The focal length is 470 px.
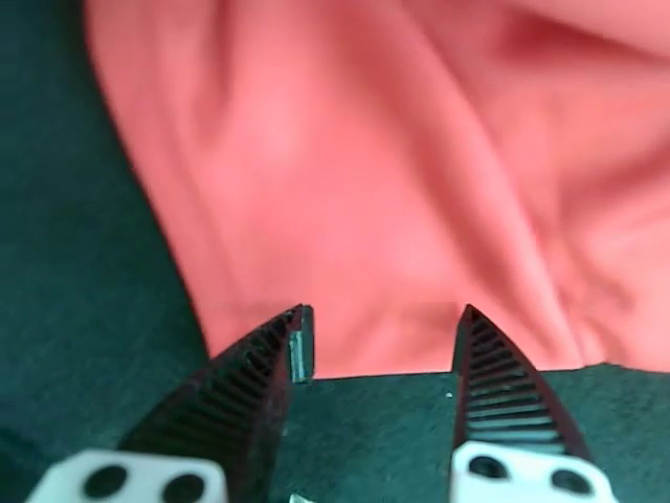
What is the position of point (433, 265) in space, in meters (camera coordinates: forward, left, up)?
(0.133, -0.029, -0.006)

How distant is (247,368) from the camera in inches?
3.95

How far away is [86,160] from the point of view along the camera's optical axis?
4.94 inches

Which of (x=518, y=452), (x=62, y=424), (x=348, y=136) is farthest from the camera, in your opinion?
(x=62, y=424)

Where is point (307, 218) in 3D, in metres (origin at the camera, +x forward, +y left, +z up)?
(0.128, 0.006, 0.007)

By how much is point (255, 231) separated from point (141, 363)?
62mm

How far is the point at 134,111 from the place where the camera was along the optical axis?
0.119 m

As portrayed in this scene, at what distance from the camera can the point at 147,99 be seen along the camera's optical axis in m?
0.119

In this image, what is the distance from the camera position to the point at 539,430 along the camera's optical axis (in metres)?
0.084

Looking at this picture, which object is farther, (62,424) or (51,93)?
(62,424)

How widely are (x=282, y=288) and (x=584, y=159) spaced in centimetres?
8.6

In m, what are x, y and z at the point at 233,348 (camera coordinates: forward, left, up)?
(0.106, 0.021, -0.023)

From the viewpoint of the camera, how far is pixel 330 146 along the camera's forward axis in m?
0.122

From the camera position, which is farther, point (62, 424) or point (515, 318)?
point (62, 424)

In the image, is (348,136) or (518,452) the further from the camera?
(348,136)

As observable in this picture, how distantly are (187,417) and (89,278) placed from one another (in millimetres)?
70

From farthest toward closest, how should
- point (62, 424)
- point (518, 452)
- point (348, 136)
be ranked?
point (62, 424), point (348, 136), point (518, 452)

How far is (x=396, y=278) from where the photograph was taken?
0.441 ft

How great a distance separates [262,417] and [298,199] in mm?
58

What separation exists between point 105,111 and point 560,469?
0.412ft

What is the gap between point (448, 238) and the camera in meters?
0.129

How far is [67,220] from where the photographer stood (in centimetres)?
13.1

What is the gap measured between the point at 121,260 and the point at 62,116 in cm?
4.1
